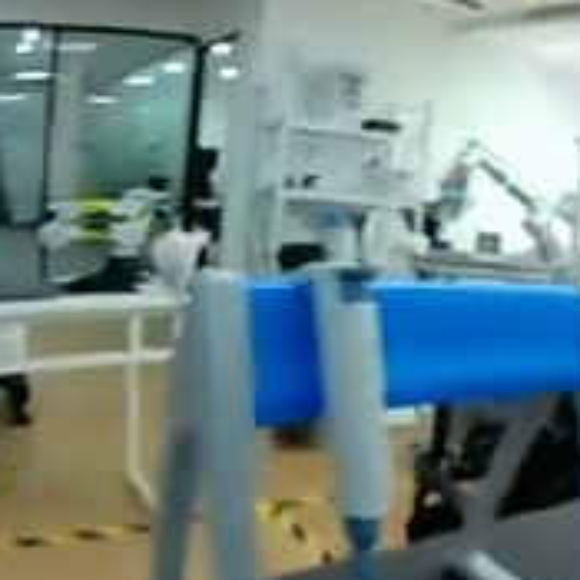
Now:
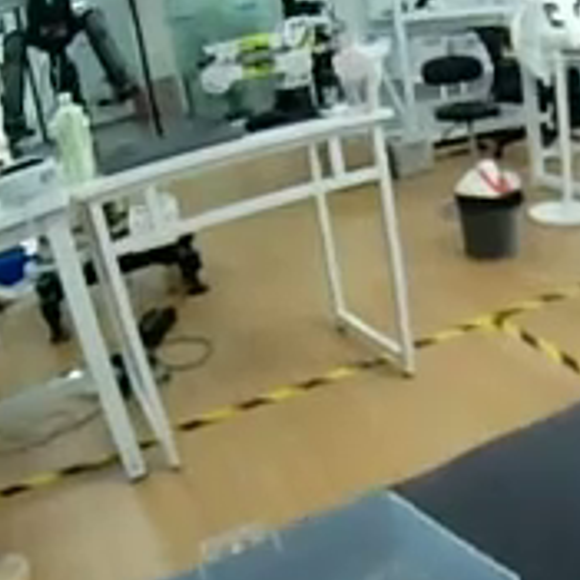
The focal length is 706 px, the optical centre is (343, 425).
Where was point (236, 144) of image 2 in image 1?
[52, 303]
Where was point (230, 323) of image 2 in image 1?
[37, 460]
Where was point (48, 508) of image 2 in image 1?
out of view
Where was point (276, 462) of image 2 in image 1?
out of view
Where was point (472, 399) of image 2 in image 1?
out of view
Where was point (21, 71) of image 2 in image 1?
out of view
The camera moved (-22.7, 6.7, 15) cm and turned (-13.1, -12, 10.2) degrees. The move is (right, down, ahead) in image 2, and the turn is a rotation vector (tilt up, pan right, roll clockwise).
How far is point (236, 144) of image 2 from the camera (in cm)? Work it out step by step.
In image 1: (52, 303)
Lens distortion: too large to triangulate
Depth ≈ 152.7 cm
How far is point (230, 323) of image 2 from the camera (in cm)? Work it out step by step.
In image 1: (37, 460)
Lens distortion: too large to triangulate
Depth ≈ 252.0 cm
